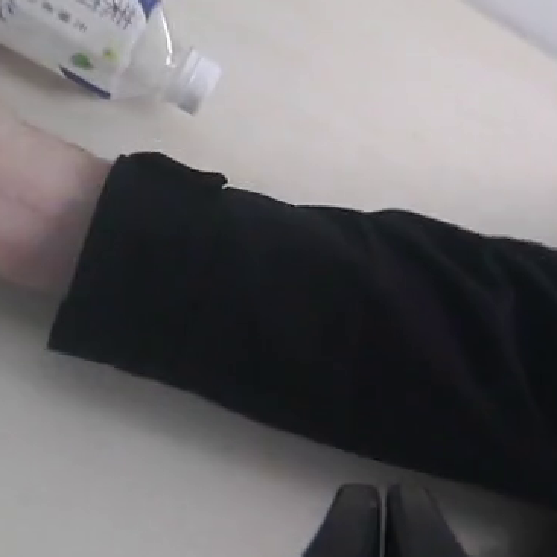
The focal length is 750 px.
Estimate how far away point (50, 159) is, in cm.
28.8
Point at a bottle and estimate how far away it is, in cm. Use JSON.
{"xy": [110, 41], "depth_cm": 35.1}
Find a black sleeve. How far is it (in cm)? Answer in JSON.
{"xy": [509, 367], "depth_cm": 36.4}
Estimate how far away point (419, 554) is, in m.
0.093
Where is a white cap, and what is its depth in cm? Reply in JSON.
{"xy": [194, 79], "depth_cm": 38.4}
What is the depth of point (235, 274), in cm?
31.2
